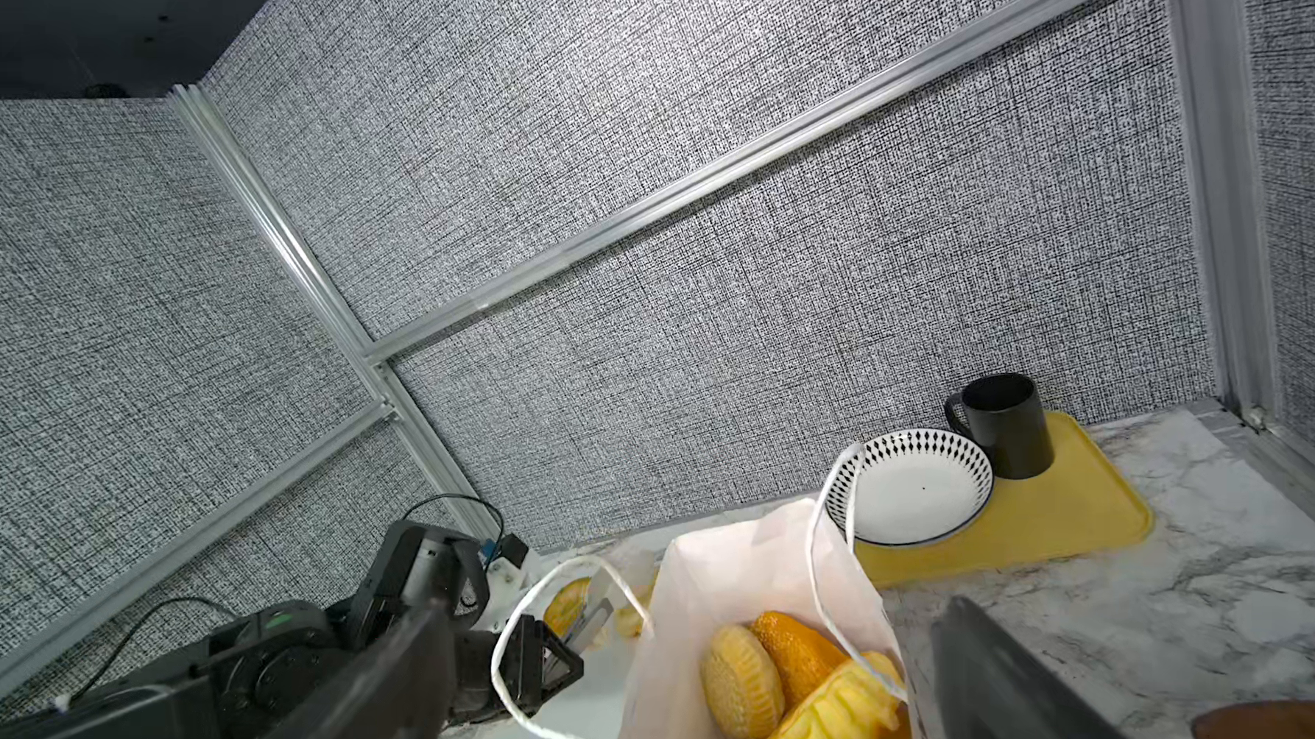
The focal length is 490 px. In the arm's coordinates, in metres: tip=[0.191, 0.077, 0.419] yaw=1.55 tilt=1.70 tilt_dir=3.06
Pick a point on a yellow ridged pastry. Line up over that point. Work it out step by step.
Yellow ridged pastry: pixel (743, 693)
Where the gripper would land: below the image
Gap right in the image ≈ -0.074 m
Gap up in the image ≈ 0.180 m
Image right, in the arm's axes = (cos(yaw), sin(yaw)) = (cos(1.55), sin(1.55)) = (0.021, 1.000)
Image up, in the arm's axes = (-sin(yaw), cos(yaw)) = (-1.000, 0.021)
Move = gap right × image right + gap up × image up = -0.074 × (0.021, 1.000) + 0.180 × (-1.000, 0.021) = (-0.182, -0.070) m
New position = tip + move = (0.191, 0.077) + (-0.182, -0.070) = (0.009, 0.007) m
Length of the move = √((-0.182)² + (-0.070)²) = 0.195 m
Lined up before the move (within 0.02 m)? 0.195 ≥ 0.02, so no
